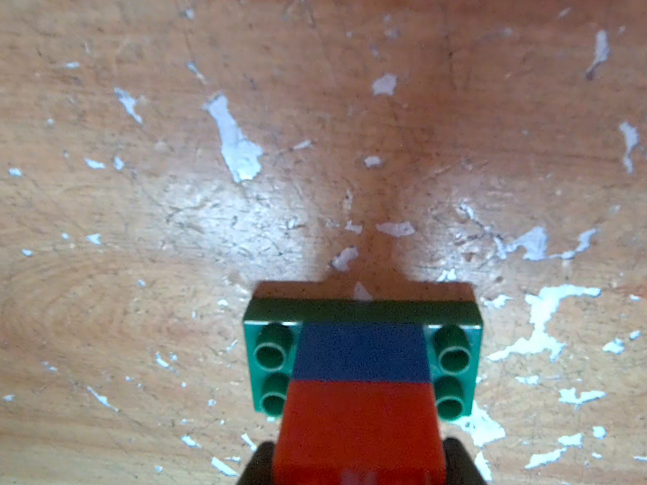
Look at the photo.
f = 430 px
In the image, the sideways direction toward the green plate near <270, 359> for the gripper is left.
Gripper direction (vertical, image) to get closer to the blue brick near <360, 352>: up.
